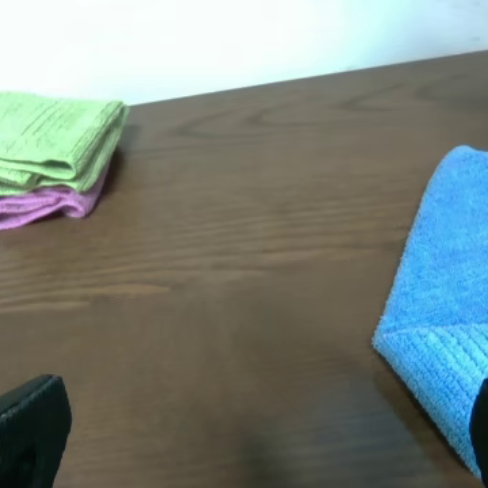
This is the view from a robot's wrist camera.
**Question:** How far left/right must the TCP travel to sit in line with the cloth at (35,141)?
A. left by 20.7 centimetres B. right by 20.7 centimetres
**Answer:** A

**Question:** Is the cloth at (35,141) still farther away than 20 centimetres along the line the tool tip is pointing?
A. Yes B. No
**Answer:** A

